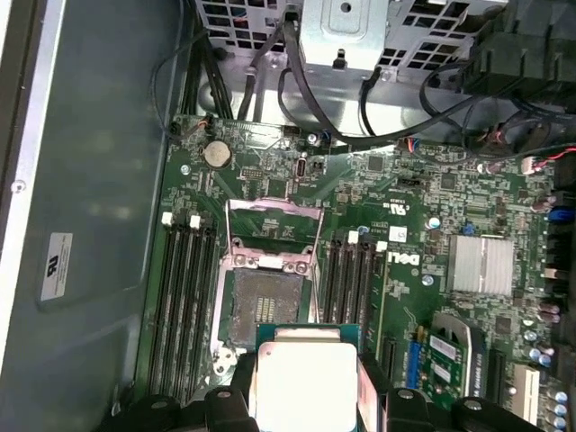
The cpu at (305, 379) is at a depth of 14.9 cm.
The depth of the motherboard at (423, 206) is 27.8 cm.
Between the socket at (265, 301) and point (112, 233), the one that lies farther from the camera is the socket at (265, 301).
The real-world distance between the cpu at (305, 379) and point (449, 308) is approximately 17.0 cm.
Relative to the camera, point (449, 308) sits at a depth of 27.2 cm.
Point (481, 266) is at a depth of 26.4 cm.
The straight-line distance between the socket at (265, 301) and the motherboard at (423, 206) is 14.2 cm.
